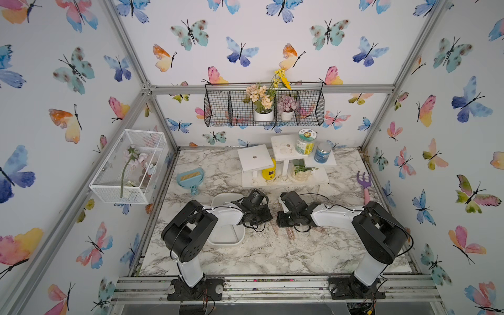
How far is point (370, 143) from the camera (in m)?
1.210
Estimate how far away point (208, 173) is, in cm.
112.1
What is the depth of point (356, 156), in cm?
119.7
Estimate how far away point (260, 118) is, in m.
0.944
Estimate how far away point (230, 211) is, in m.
0.622
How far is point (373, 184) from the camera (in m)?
1.077
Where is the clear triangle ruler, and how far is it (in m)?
(314, 192), 1.041 m
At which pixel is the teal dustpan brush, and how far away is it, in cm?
(190, 178), 107.3 cm
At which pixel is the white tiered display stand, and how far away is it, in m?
(282, 166), 1.030 m
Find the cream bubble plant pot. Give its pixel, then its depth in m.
(301, 173), 1.002 m
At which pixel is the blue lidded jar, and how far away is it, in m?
(323, 149), 0.894 m
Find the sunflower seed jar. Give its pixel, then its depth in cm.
(305, 146), 84.5 cm
